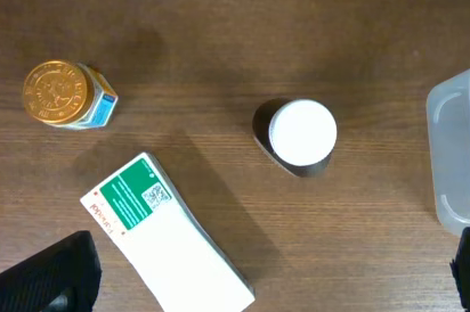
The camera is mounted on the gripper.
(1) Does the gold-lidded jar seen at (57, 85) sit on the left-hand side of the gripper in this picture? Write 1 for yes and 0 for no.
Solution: 1
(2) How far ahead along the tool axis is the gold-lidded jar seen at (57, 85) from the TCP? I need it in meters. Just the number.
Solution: 0.13
